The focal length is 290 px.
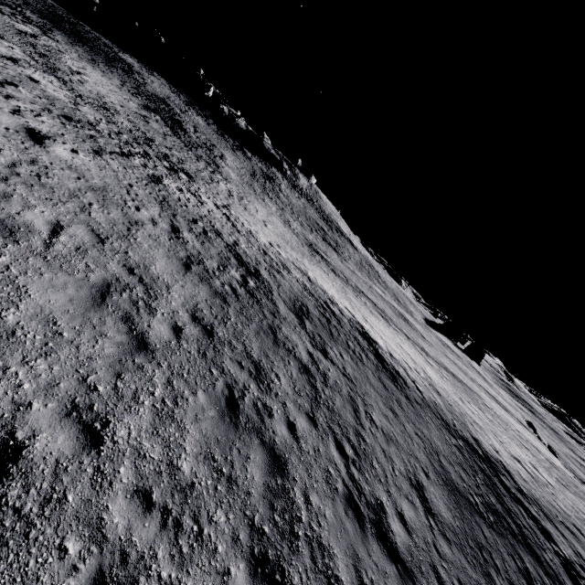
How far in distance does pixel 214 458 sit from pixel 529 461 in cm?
2637

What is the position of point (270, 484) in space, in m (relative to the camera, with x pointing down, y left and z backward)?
(4.18, 0.49, -6.35)

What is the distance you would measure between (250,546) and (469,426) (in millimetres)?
18282

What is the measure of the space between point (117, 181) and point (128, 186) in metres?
0.49

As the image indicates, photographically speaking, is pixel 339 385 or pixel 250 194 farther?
pixel 250 194

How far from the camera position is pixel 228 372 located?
7973 mm

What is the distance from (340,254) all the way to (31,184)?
51.3 meters

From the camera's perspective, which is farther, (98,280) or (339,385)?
(339,385)

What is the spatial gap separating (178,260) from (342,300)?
54.3 ft

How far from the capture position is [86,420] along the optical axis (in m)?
4.89

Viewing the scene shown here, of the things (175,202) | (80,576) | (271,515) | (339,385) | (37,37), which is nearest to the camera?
(80,576)

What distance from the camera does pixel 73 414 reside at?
484cm

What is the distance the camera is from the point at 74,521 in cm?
395

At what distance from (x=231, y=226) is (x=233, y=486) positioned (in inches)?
640

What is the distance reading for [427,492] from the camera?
10.0m

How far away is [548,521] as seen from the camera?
14.6 meters

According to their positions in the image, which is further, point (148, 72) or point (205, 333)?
point (148, 72)

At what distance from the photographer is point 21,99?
12.4 m

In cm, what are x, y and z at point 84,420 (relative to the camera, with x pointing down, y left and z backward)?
(213, 347, -488)

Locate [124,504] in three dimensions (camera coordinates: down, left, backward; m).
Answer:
(3.22, 2.55, -4.45)

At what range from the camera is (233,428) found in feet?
22.2

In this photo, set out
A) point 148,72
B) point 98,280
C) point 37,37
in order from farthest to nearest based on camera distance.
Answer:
point 148,72 > point 37,37 > point 98,280

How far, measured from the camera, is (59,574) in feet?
11.6
